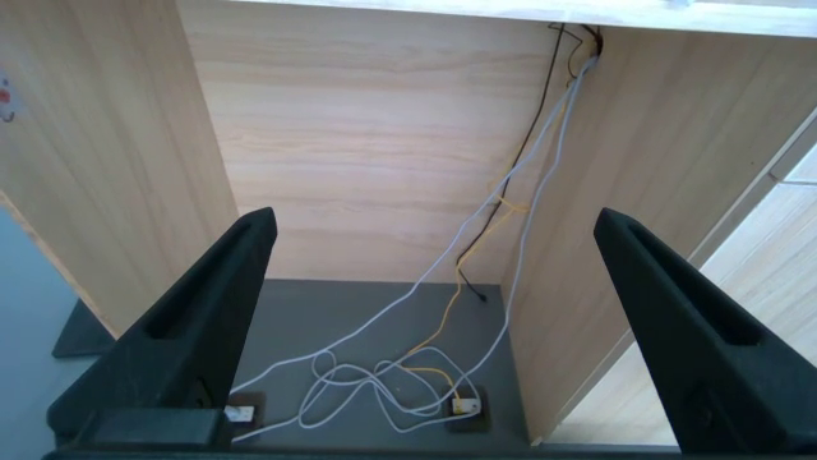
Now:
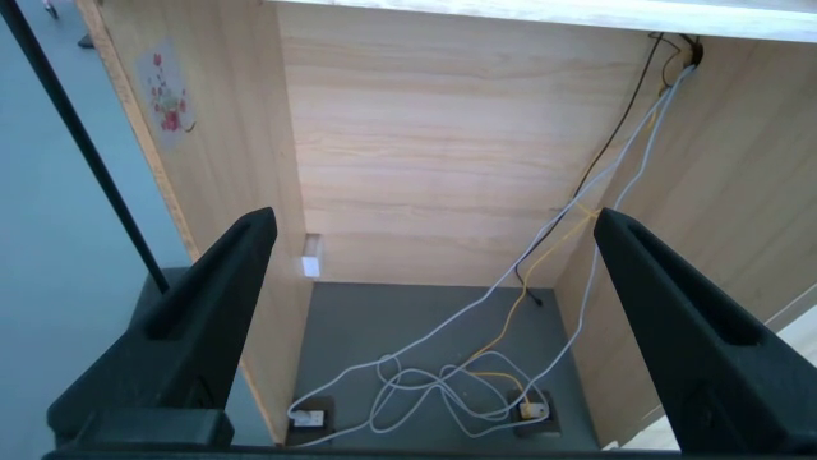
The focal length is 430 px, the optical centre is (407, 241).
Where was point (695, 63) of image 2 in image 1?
[597, 54]
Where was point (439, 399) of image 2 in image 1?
[371, 394]
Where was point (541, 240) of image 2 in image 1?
[479, 236]
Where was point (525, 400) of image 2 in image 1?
[455, 395]
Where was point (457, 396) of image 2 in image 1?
[389, 392]
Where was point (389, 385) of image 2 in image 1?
[322, 380]
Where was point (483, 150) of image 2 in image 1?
[404, 144]
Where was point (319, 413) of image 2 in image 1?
[249, 408]
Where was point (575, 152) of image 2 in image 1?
[498, 146]
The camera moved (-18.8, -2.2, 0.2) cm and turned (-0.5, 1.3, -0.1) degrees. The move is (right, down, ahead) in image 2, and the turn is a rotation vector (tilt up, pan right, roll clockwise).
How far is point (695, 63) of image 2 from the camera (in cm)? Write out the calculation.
Match in image 1: (597, 54)
Lens distortion: small
Without the rotation = (597, 54) rotated by (0.5, -1.3, 0.1) degrees = (586, 52)
Disparity in x = 586 - 695 = -109 px
Pixels from centre = 586 - 407 = 179 px
Depth = (focal length * move right - pixels from centre * move ahead) / disparity = (430 * (-18.8) - 179 * 0.2) / (-109) = (-8084 - 35.8) / (-109) = -8119.8 / (-109) = 74.5 cm
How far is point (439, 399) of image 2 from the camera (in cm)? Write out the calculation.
Match in image 1: (371, 394)
Lens distortion: small
Without the rotation = (371, 394) rotated by (0.5, -1.3, 0.1) degrees = (361, 390)
Disparity in x = 361 - 439 = -78 px
Pixels from centre = 361 - 407 = -46 px
Depth = (focal length * move right - pixels from centre * move ahead) / disparity = (430 * (-18.8) - (-46) * 0.2) / (-78) = (-8084 - (-9.2)) / (-78) = -8074.8 / (-78) = 103.5 cm
